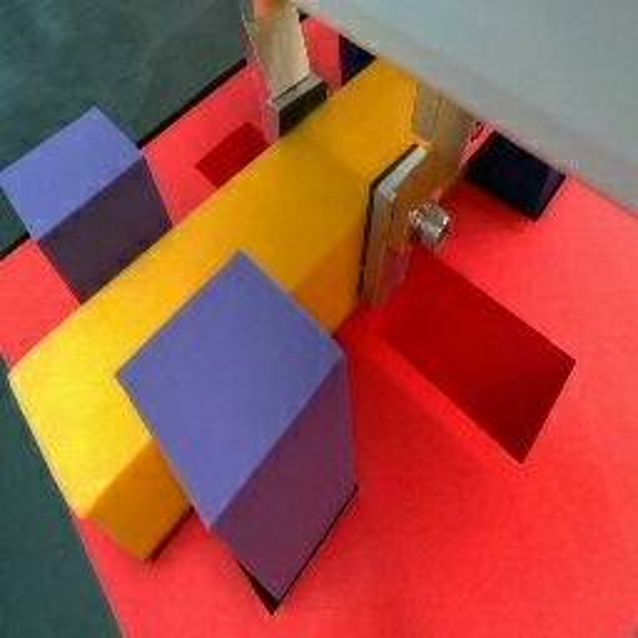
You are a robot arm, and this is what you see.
farther item, the spot at (345, 100) vs the spot at (115, 128):
the spot at (345, 100)
the spot at (108, 464) camera distance:
7.9cm
farther item, the spot at (287, 462) vs the spot at (382, 327):
the spot at (382, 327)
deeper of the spot at (591, 325) and the spot at (247, 442):
the spot at (591, 325)
the spot at (108, 464) ↔ the spot at (345, 100) distance:
11.1cm
